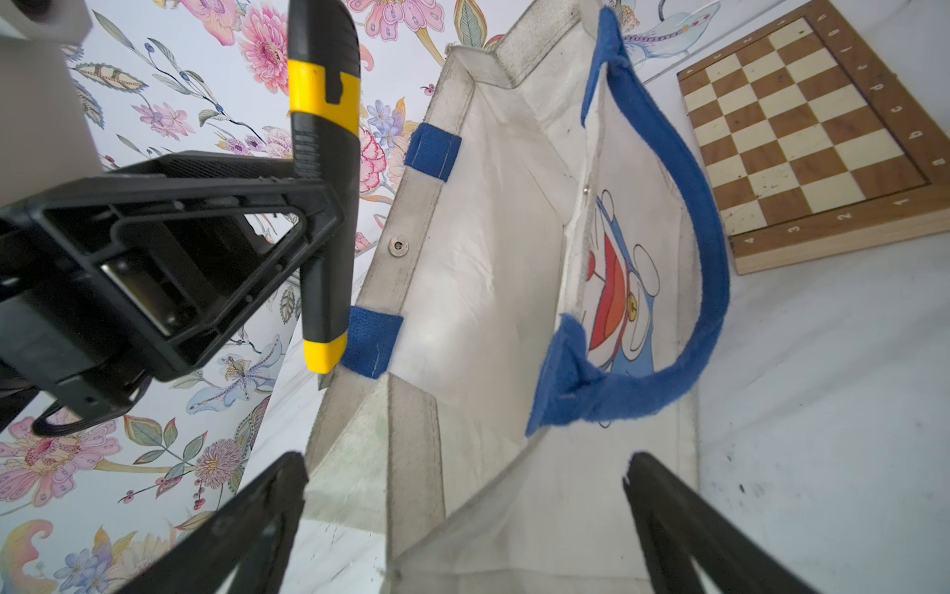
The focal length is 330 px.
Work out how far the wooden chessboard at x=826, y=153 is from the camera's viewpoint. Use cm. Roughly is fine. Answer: Roughly 25 cm.
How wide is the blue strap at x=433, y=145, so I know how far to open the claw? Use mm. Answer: Roughly 36 mm.
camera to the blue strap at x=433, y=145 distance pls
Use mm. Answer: Roughly 256 mm.
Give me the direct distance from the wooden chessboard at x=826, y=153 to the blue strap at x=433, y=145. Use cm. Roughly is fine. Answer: Roughly 30 cm.
